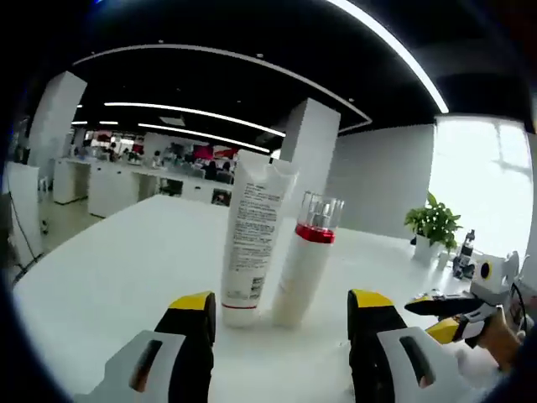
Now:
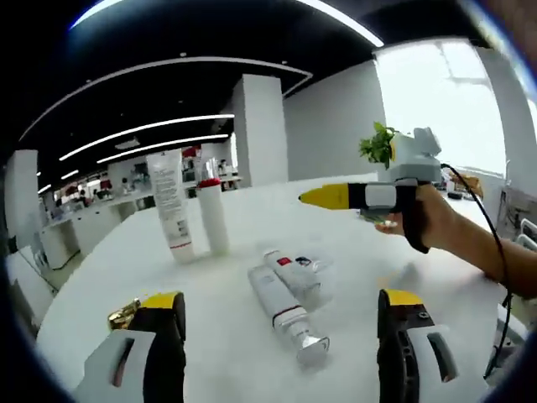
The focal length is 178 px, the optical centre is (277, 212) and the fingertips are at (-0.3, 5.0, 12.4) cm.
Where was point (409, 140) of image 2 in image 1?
[505, 266]
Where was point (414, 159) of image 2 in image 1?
[503, 285]
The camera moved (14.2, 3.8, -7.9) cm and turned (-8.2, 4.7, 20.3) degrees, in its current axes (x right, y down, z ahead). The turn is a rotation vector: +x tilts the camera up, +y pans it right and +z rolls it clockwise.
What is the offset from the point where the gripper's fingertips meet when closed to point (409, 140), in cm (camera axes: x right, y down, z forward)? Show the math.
Match in image 1: (505, 266)
Lens distortion: too large to triangulate
Depth ≈ 16.5 cm
Right of the camera ≈ 16.7 cm
Down from the camera ≈ -9.0 cm
From the fingertips = (right, down, depth) - fingertips = (16.7, -9.0, 16.5) - (-0.3, 5.0, 12.4) = (17.0, -14.0, 4.1) cm
Between the fingers? no
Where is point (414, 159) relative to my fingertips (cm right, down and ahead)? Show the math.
Match in image 1: (503, 285)
Lens distortion: too large to triangulate
Depth ≈ 15.7 cm
Right of the camera ≈ 16.2 cm
Down from the camera ≈ -6.2 cm
From the fingertips = (right, down, depth) - fingertips = (16.2, -6.2, 15.7) - (-0.3, 5.0, 12.4) = (16.5, -11.2, 3.3) cm
Between the fingers? no
